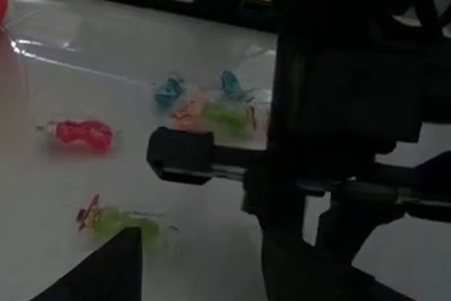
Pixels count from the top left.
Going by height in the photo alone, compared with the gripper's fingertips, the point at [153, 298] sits lower.
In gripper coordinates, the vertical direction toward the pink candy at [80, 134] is down.
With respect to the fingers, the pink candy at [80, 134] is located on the left.
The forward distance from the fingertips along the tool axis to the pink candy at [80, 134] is 0.23 metres.
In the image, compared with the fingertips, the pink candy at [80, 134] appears higher.
